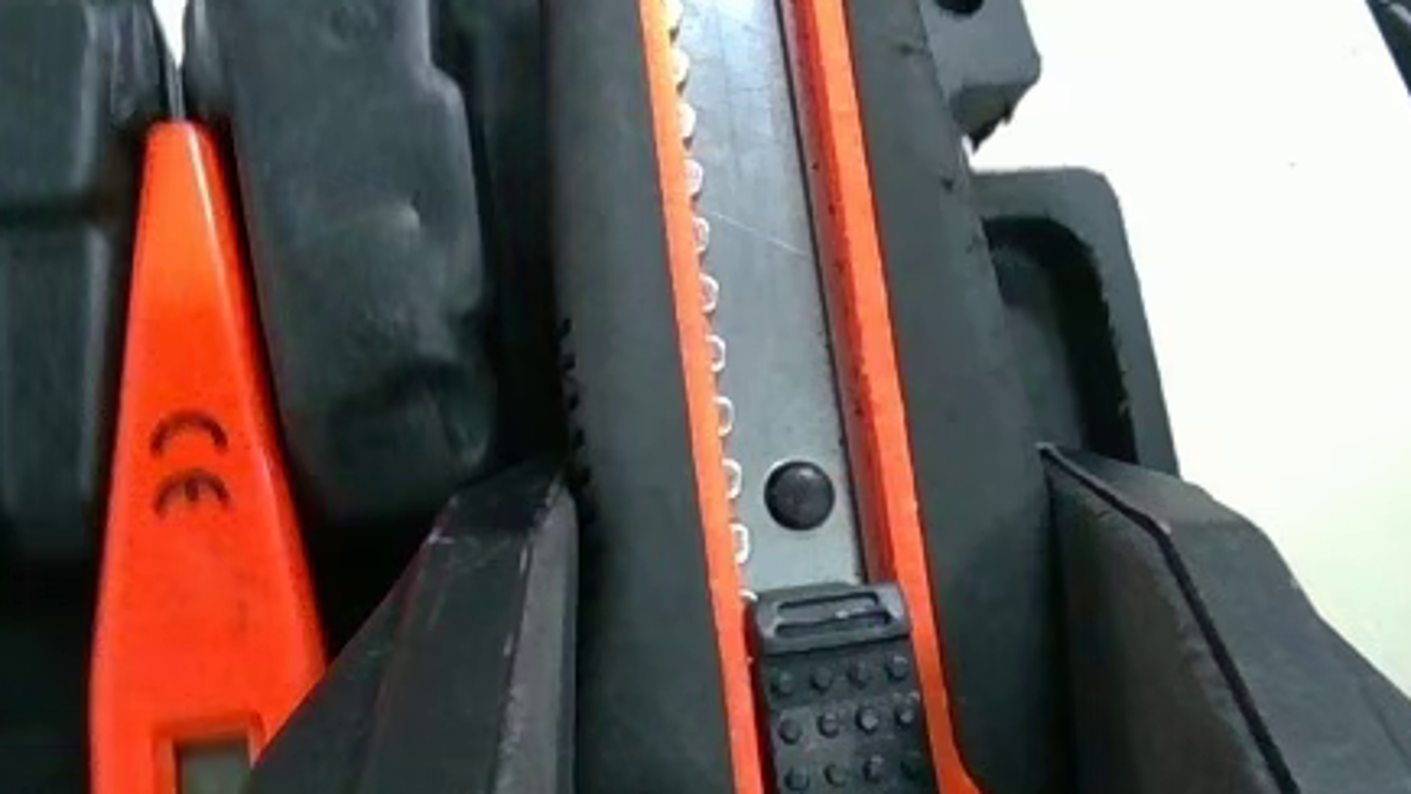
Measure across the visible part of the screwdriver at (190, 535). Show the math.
True size ≈ 1.4 cm
Edges: (109, 529), (300, 544)
Size in pixels = √((300 − 109)² + (544 − 529)²) = 192 px
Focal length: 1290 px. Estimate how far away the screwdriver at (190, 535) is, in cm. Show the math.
Depth = focal length × true size ÷ size in pixels = 1290 × 1.4 ÷ 192 = 9.4 cm
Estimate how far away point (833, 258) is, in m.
0.108
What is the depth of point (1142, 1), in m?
0.133
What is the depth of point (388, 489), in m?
0.098
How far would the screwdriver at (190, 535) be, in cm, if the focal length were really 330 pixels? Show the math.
Depth = focal length × true size ÷ size in pixels = 330 × 1.4 ÷ 192 = 2.4 cm
